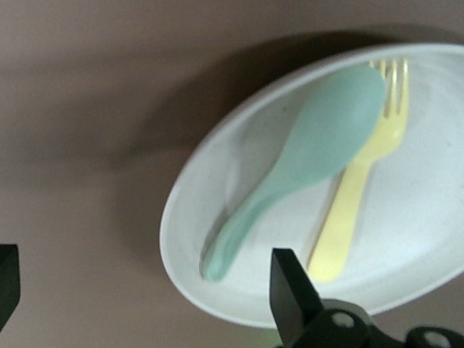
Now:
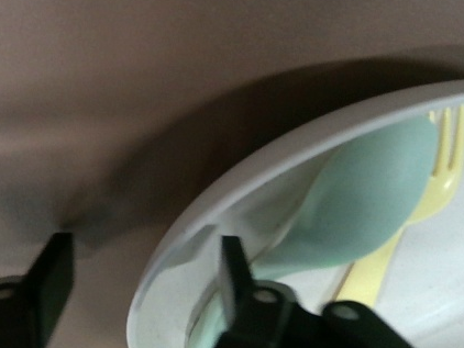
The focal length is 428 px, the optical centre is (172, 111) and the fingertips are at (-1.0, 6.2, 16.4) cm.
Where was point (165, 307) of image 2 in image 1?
[185, 228]
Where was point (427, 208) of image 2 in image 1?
[384, 147]
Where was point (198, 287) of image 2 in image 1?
[211, 214]
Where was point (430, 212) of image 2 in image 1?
[387, 150]
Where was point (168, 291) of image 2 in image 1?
[189, 209]
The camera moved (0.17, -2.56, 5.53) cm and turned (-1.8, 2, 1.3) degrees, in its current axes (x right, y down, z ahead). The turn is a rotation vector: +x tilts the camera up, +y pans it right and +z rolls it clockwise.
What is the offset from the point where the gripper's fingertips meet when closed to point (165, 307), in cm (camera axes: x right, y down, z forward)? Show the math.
In image 1: (185, 228)
Lens distortion: small
Corrected for the turn = (185, 228) rotated by (1.8, -2, -1.3) degrees = (172, 213)
Shift in y = 213 - 307 = -94 px
Pixels from centre = 213 - 111 = 102 px
Depth = (focal length * move down - pixels from centre * move ahead) / shift = (428 * (-2.56) - 102 * 5.53) / (-94) = (-1095.68 - 564.06) / (-94) = -1659.74 / (-94) = 17.7 cm
Right of the camera = (x - centre x) * depth / focal length = (165 - 172) * 17.7 / 428 = -0.3 cm
Down from the camera = (y - centre y) * depth / focal length = (307 - 111) * 17.7 / 428 = 8.1 cm
From the fingertips = (right, down, depth) - fingertips = (-0.3, 8.1, 17.7) - (-1.0, 6.2, 16.4) = (0.7, 1.9, 1.3) cm
Between the fingers? no
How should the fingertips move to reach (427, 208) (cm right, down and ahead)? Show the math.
In image 1: (384, 147)
Lens distortion: small
Corrected for the turn = (384, 147) rotated by (1.8, -2, -1.3) degrees = (366, 128)
Shift in y = 128 - 208 = -80 px
Pixels from centre = 128 - 111 = 17 px
Depth = (focal length * move down - pixels from centre * move ahead) / shift = (428 * (-2.56) - 17 * 5.53) / (-80) = (-1095.68 - 94.01) / (-80) = -1189.69 / (-80) = 14.9 cm
Right of the camera = (x - centre x) * depth / focal length = (427 - 172) * 14.9 / 428 = 8.9 cm
Down from the camera = (y - centre y) * depth / focal length = (208 - 111) * 14.9 / 428 = 3.4 cm
From the fingertips = (right, down, depth) - fingertips = (8.9, 3.4, 14.9) - (-1.0, 6.2, 16.4) = (9.9, -2.8, -1.5) cm
Between the fingers? no
